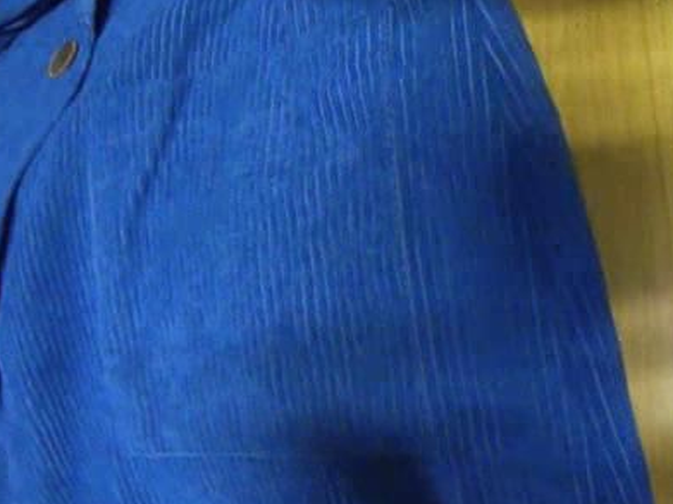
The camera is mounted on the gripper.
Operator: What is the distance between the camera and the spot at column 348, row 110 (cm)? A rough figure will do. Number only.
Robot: 16
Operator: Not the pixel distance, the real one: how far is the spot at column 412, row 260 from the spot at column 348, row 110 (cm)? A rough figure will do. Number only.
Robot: 6
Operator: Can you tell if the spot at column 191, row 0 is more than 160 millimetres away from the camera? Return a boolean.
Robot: True
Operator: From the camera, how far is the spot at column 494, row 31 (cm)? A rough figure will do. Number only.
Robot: 15
